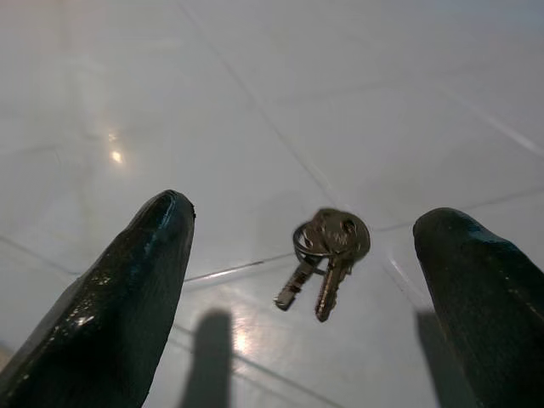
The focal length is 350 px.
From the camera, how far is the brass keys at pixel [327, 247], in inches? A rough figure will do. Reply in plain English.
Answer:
The camera is 6 inches from the brass keys at pixel [327, 247].
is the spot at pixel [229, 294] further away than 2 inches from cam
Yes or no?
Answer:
Yes.
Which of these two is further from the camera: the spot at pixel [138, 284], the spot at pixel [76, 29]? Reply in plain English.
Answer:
The spot at pixel [76, 29], by depth.
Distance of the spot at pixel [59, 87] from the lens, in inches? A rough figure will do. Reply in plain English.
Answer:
Roughly 9 inches from the viewpoint.
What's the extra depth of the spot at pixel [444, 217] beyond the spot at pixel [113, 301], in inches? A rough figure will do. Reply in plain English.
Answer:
The spot at pixel [444, 217] is farther by 1 inch.
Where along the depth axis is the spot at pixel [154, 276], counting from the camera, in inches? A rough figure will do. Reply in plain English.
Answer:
Roughly 3 inches.
